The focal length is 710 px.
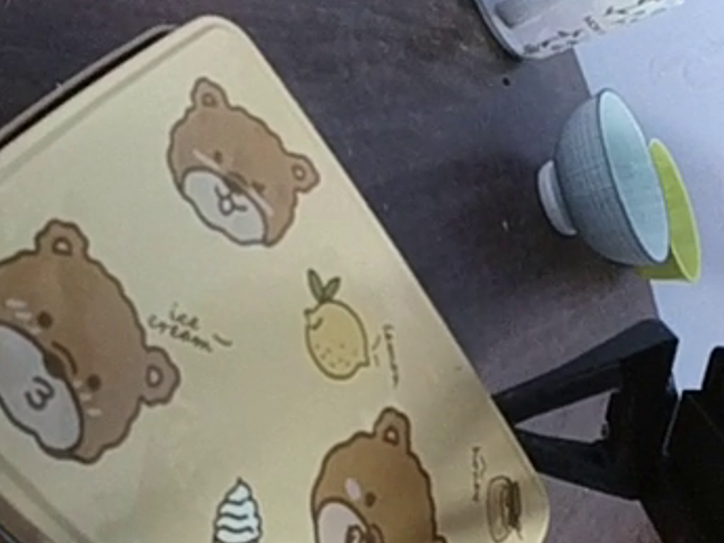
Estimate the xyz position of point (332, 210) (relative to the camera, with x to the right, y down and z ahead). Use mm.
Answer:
(-7, -15, 176)

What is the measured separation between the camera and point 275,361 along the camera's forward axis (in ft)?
0.491

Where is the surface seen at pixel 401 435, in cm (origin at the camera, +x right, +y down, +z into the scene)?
(1.0, 4.2, 17.7)

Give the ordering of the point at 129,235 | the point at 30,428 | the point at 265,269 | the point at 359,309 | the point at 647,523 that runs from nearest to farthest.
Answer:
the point at 30,428 < the point at 129,235 < the point at 265,269 < the point at 359,309 < the point at 647,523

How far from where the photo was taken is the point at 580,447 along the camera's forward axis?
0.239 m

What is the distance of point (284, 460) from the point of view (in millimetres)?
145

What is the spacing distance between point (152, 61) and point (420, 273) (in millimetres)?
183

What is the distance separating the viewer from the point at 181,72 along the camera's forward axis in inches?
5.81

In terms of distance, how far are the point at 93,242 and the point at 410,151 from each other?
8.71 inches

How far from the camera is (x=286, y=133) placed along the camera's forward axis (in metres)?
0.169

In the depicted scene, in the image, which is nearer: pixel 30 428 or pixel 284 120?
pixel 30 428

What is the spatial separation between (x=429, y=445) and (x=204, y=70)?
0.365 feet

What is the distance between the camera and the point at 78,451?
0.111m

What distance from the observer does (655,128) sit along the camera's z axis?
61.4 cm

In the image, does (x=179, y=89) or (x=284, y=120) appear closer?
(x=179, y=89)

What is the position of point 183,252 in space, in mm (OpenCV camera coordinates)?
(-35, -4, 138)

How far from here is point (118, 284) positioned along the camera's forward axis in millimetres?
125

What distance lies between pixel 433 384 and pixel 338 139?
0.432 feet

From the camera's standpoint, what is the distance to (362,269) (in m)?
0.180

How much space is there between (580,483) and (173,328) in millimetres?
169

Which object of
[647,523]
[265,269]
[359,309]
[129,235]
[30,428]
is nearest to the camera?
[30,428]

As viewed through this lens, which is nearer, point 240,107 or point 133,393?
point 133,393

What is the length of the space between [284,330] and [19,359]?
0.061 m
